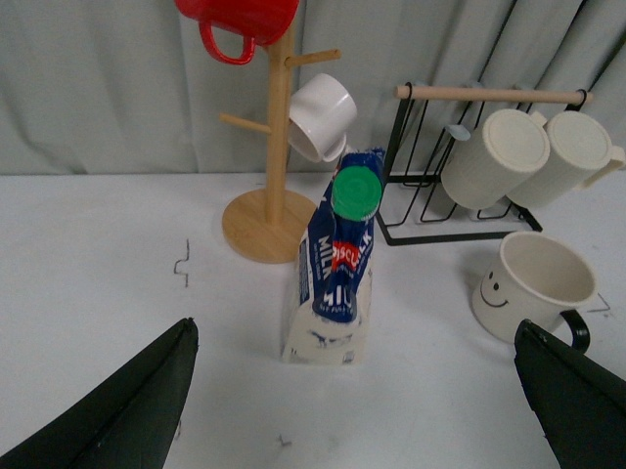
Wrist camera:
1. Can you estimate how wide the green cap actually is?
Just about 29 mm.
2. Taking depth into account, what's the distance between the cup near (323,107) and the green cap near (357,191)?
About 190 mm.
3. Is the cup near (323,107) nearer the camera than the green cap, or is it the reverse?
The green cap is closest.
